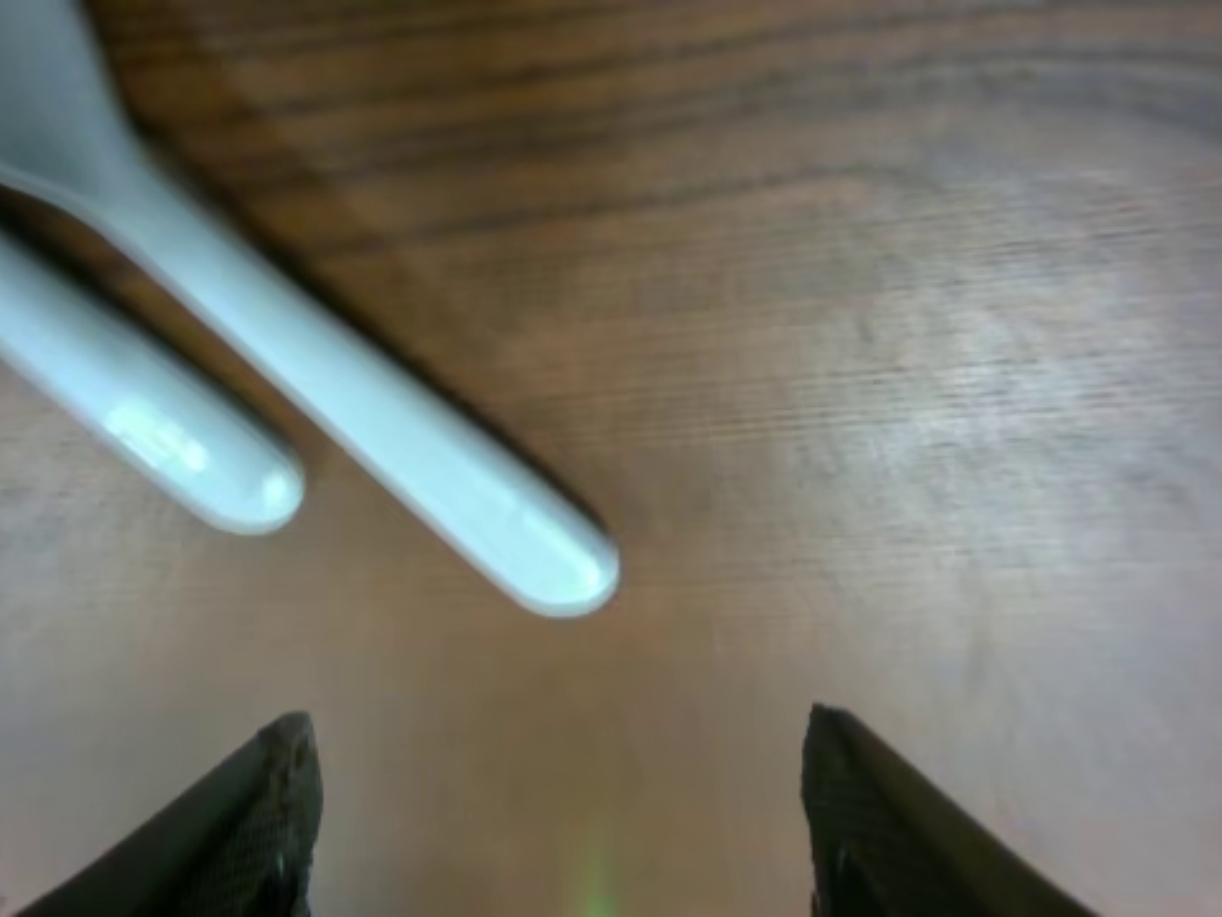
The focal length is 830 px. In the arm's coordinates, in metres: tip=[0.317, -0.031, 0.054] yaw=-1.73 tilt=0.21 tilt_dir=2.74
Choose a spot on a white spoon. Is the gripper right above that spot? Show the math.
White spoon: at (120, 383)
Spot straight below the gripper: (559, 445)
Error right in the image ≈ -0.075 m
Error up in the image ≈ 0.011 m
Image right, in the arm's axes = (cos(yaw), sin(yaw)) = (cos(-1.73), sin(-1.73)) = (-0.159, -0.987)
Image up, in the arm's axes = (-sin(yaw), cos(yaw)) = (0.987, -0.159)
Move = error right × image right + error up × image up = -0.075 × (-0.159, -0.987) + 0.011 × (0.987, -0.159) = (0.023, 0.072) m
Target = tip + move = (0.317, -0.031) + (0.023, 0.072) = (0.340, 0.041) m
Length of the move = √(0.023² + 0.072²) = 0.076 m
Lined up (within 0.02 m)? 0.076 ≥ 0.02, so no
